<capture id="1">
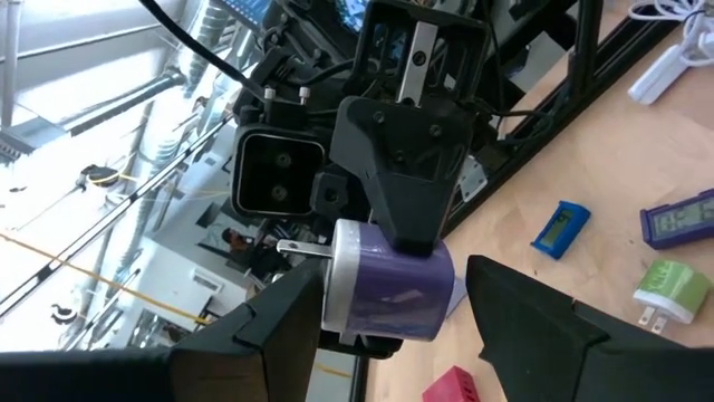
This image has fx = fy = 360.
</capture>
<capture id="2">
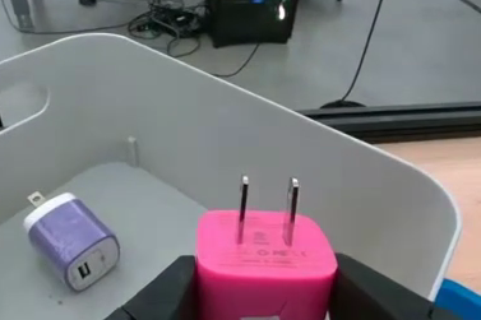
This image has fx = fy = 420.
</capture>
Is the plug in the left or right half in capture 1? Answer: Right.
